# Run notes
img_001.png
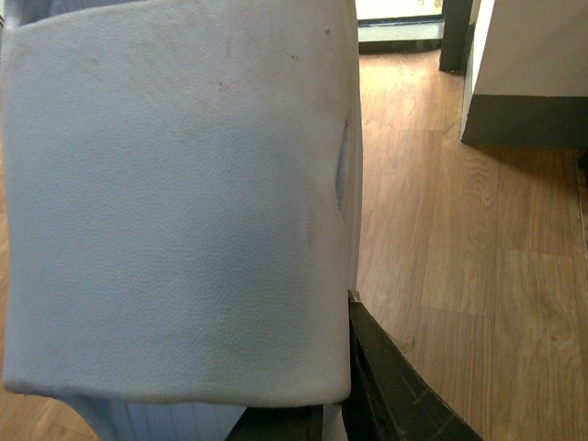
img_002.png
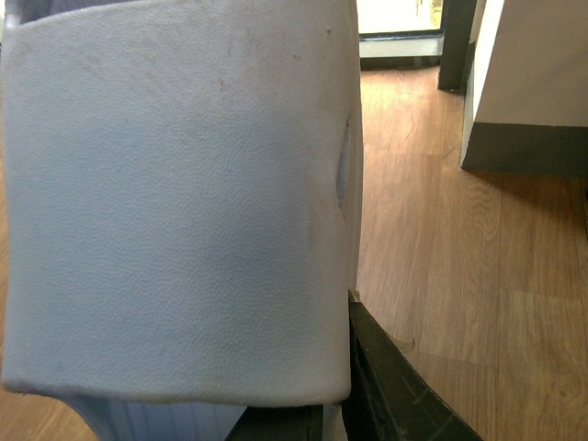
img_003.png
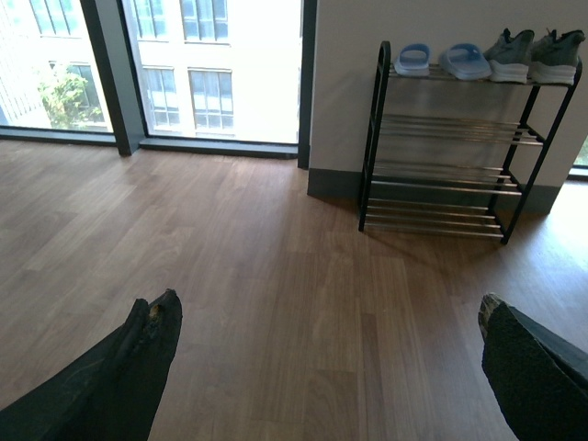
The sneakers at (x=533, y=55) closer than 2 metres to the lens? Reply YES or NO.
YES.
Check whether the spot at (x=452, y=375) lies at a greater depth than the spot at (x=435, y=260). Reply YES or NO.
NO.
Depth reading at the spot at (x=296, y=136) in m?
1.738
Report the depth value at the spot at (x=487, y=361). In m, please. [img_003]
0.093
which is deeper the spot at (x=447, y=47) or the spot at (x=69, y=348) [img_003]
spot at (x=447, y=47)
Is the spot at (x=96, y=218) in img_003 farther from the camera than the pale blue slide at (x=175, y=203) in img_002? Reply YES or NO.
YES.
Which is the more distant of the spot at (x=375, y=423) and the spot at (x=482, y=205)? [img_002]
spot at (x=482, y=205)
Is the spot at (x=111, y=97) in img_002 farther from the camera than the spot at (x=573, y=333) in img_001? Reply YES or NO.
NO.
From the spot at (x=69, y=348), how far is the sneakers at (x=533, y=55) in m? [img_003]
1.265
